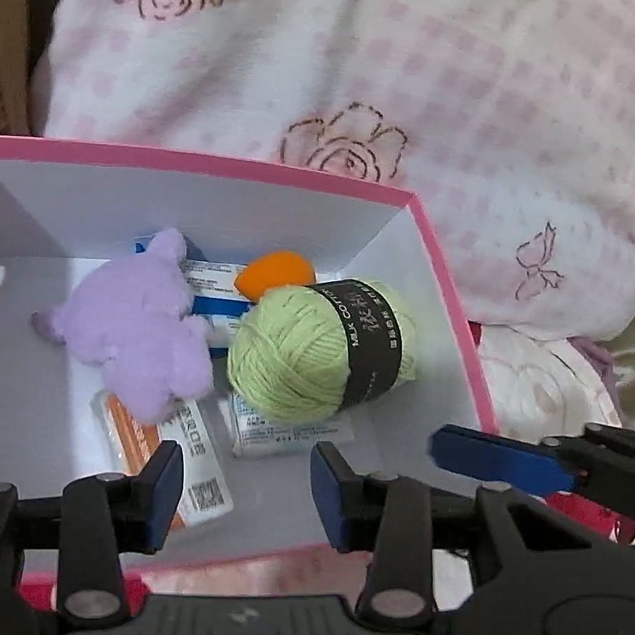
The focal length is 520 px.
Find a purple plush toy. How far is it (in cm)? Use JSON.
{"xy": [135, 337], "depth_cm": 26.1}
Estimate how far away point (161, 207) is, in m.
0.296
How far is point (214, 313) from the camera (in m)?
0.322
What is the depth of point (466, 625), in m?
0.052
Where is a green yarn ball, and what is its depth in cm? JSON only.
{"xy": [319, 351], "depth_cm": 26.2}
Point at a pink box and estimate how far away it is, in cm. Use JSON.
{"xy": [446, 294], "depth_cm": 29.6}
